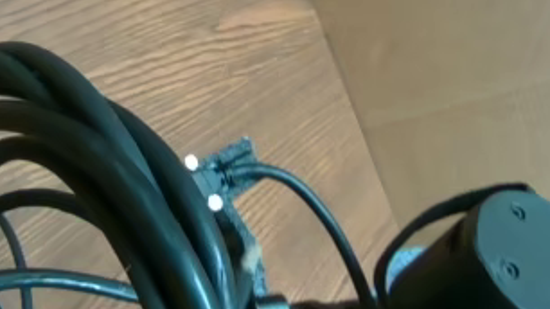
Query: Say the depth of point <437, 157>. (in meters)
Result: 0.901 meters.
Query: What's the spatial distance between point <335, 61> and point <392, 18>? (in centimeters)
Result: 10.9 centimeters.
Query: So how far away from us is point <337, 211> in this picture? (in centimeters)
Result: 82.3 centimeters.
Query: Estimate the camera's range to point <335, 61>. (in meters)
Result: 0.913 meters.
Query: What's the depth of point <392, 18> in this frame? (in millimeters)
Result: 851 millimeters.
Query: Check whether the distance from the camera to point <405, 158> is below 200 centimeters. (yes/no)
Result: Yes.
